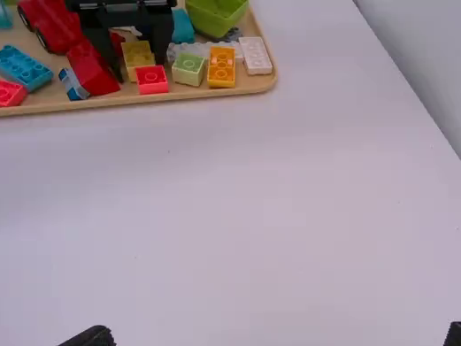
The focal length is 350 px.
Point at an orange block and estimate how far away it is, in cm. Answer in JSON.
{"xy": [222, 67], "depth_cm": 41.8}
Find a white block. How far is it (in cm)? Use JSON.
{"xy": [256, 55], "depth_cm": 45.6}
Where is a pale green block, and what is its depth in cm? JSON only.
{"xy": [188, 70], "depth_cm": 40.9}
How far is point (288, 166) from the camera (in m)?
0.39
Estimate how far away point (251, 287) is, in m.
0.31
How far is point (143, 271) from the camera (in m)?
0.31
